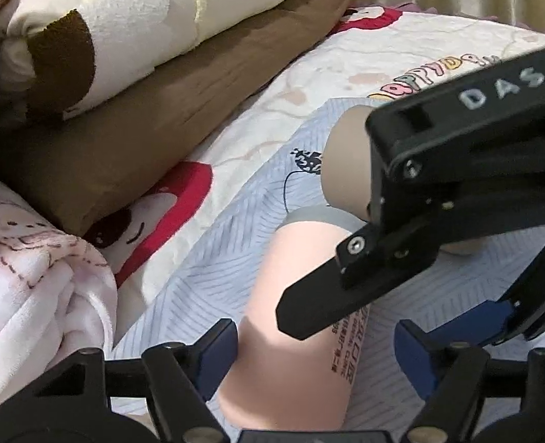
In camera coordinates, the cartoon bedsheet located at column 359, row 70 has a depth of 18.7 inches.
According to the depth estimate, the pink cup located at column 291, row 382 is 5.4 inches from the camera.
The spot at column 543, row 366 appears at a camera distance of 2.8 inches.
